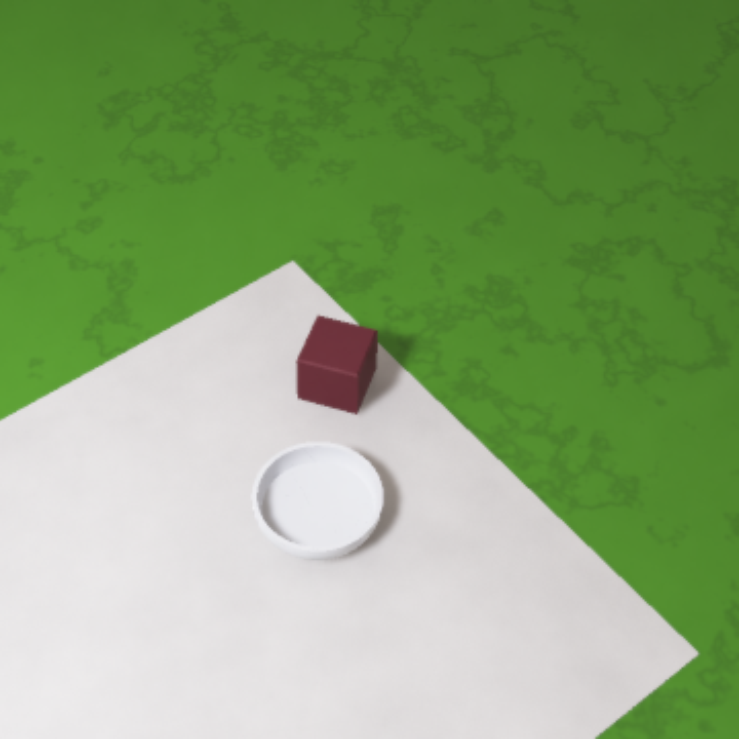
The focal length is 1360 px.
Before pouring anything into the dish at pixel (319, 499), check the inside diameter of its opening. 6 cm
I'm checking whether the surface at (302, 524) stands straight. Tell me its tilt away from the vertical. 90 degrees
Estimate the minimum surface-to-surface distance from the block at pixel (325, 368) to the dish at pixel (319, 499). 3 cm
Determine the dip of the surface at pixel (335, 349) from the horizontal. 0 degrees
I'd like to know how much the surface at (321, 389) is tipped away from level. 90 degrees
